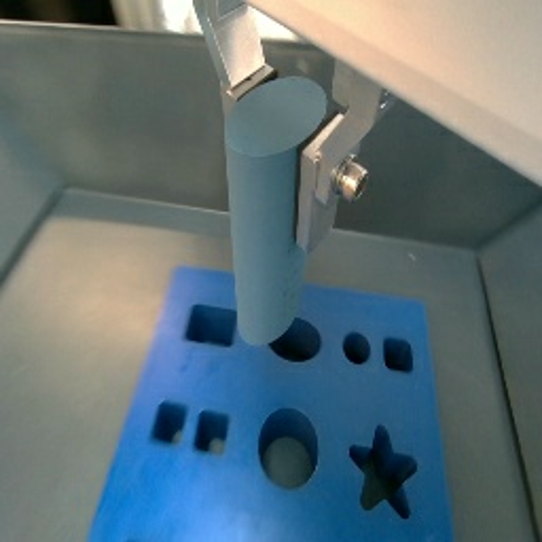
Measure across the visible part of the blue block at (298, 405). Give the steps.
True span ≈ 22.8 cm
Opposite edges: (132, 405), (435, 405)
Span in pixels = 435 - 132 = 303 px
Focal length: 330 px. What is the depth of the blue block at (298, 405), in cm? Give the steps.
Depth = focal length × true span / span in pixels = 330 × 22.8 / 303 = 24.8 cm
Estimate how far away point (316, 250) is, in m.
0.387
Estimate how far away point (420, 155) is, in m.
0.343
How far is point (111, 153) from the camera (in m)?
0.404
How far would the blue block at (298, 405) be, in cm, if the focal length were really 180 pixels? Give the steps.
Depth = focal length × true span / span in pixels = 180 × 22.8 / 303 = 13.5 cm
